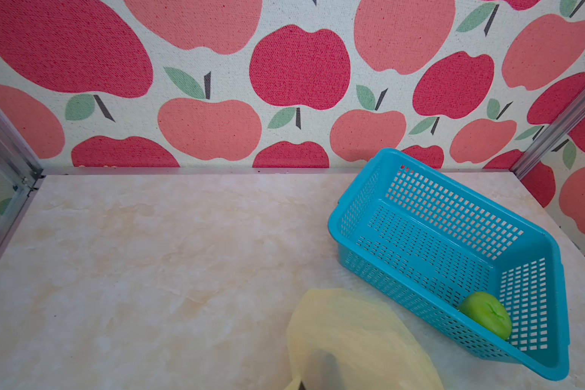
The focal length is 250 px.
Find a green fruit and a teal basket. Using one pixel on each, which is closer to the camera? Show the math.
Green fruit: at (481, 307), depth ≈ 38.4 cm
Teal basket: at (433, 242), depth ≈ 53.0 cm
Compare the depths: 38.4 < 53.0
Answer: green fruit
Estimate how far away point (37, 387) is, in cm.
29.2
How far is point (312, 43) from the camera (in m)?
0.433
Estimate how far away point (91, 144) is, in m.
0.474
